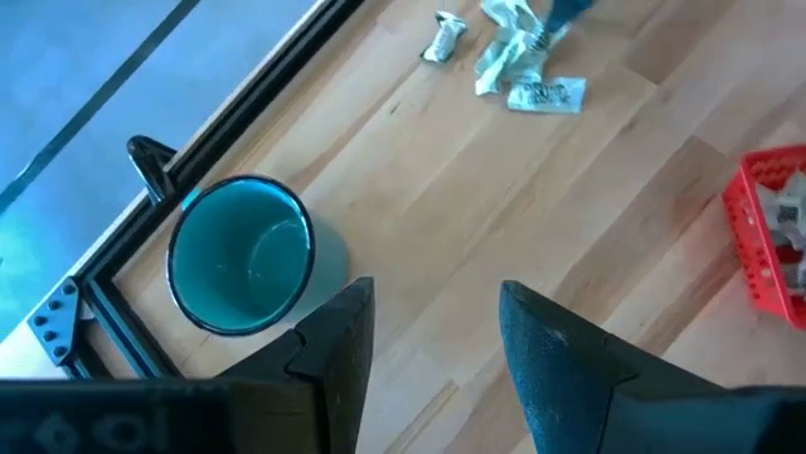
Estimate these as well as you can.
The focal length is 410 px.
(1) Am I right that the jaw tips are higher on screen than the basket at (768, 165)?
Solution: no
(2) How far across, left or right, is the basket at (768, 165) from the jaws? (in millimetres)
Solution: right by 234 mm
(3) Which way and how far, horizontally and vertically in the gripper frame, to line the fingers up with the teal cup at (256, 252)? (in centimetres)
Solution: left by 14.5 cm / down by 8.8 cm
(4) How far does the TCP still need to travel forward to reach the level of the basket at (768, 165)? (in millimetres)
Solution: 175 mm
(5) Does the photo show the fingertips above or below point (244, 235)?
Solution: below
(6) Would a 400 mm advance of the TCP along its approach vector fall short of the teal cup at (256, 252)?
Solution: no
